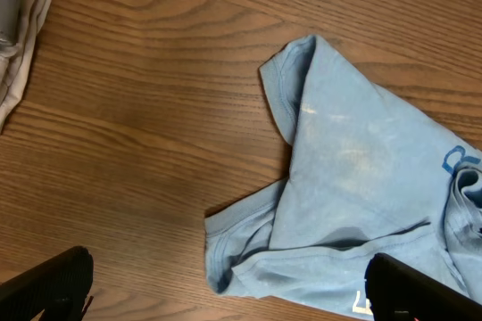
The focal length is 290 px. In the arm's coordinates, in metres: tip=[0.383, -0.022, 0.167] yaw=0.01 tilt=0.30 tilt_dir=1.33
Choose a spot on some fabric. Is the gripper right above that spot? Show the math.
Fabric: at (392, 190)
Spot straight below the gripper: (216, 166)
Error right in the picture ≈ 0.159 m
Error up in the picture ≈ -0.020 m
Picture right, in the arm's axes = (cos(yaw), sin(yaw)) = (cos(0.01), sin(0.01)) = (1.000, 0.010)
Picture up, in the arm's axes = (-sin(yaw), cos(yaw)) = (-0.010, 1.000)
Move = error right * picture right + error up * picture up = 0.159 * (1.000, 0.010) + (-0.020) * (-0.010, 1.000) = (0.159, -0.018) m
Target = tip + move = (0.383, -0.022) + (0.159, -0.018) = (0.542, -0.040) m
Distance to move = sqrt(0.159^2 + (-0.018)^2) = 0.160 m
Lined up (within 0.02 m)? 0.160 >= 0.02, so no
